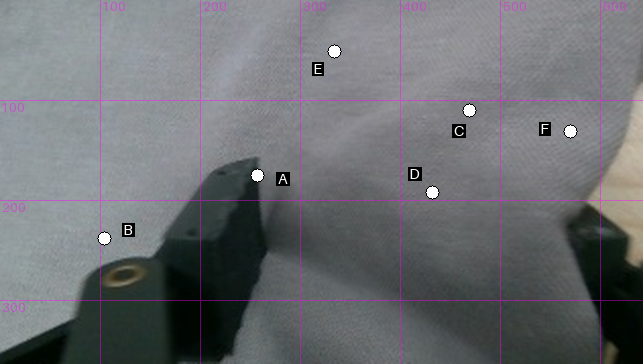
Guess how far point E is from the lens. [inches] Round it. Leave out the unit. 4
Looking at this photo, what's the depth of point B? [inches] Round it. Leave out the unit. 5
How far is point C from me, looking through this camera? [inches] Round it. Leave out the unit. 3
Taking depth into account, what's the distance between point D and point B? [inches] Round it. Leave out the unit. 4
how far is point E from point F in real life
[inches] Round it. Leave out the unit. 2
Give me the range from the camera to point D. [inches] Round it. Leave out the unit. 3
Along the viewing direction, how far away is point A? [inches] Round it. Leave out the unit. 4
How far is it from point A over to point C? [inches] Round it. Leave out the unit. 2
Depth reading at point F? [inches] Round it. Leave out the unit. 3
